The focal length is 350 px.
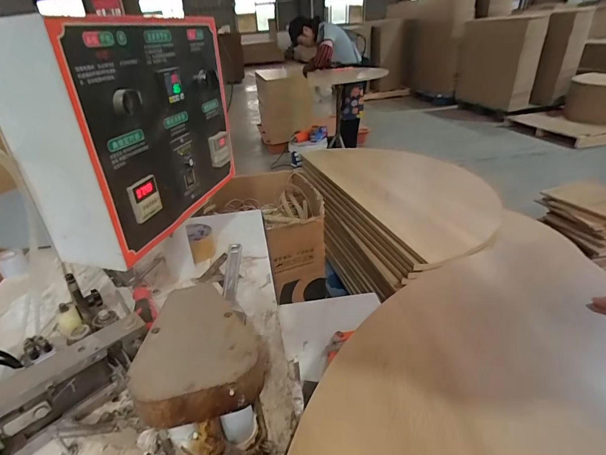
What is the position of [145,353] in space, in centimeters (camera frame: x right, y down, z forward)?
(-15.4, 12.4, 33.1)

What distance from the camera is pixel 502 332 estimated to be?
1.575 feet

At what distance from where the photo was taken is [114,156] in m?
0.39

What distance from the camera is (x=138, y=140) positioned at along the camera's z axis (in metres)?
0.43

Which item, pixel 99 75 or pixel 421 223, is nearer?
pixel 99 75

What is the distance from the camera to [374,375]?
1.317 feet

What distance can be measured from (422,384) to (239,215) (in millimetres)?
567

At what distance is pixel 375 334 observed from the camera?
454 millimetres

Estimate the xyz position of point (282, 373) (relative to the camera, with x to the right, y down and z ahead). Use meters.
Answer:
(-0.026, 0.187, 0.444)

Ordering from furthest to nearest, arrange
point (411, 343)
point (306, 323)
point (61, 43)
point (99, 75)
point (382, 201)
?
point (382, 201), point (306, 323), point (411, 343), point (99, 75), point (61, 43)

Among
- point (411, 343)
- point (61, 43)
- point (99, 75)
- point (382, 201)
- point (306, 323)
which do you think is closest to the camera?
point (61, 43)

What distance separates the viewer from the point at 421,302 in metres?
0.52

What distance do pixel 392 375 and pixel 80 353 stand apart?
35.5 cm

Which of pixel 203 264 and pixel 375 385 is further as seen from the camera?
pixel 203 264

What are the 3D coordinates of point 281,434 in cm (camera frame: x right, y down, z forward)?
(-2.4, 22.8, 37.7)

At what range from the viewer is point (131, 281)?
0.62m

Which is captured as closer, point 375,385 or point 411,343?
point 375,385

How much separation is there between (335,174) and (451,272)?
90.1 cm

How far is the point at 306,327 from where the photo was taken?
0.89m

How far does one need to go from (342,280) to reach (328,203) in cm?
34.3

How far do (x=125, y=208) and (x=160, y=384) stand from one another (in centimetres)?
21.3

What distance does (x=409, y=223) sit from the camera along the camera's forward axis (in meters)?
1.45

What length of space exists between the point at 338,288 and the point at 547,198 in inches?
48.62
